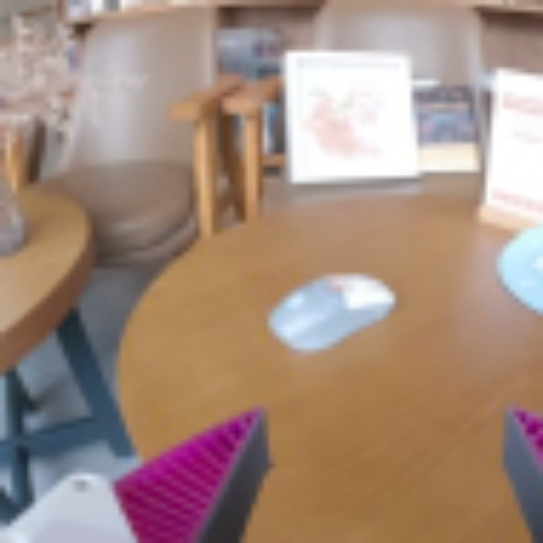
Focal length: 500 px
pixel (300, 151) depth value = 103 cm
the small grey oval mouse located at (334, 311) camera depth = 45 cm
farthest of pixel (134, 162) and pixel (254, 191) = pixel (134, 162)
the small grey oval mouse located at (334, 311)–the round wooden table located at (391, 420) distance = 12 cm
